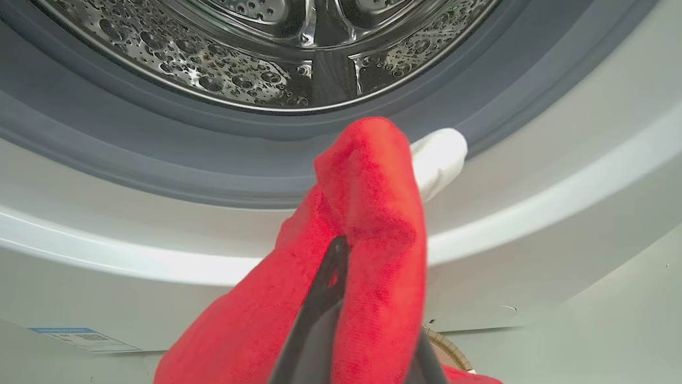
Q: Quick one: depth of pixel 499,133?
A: 5.9 inches.
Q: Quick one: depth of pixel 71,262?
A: 8.4 inches.
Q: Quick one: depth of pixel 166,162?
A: 6.8 inches.
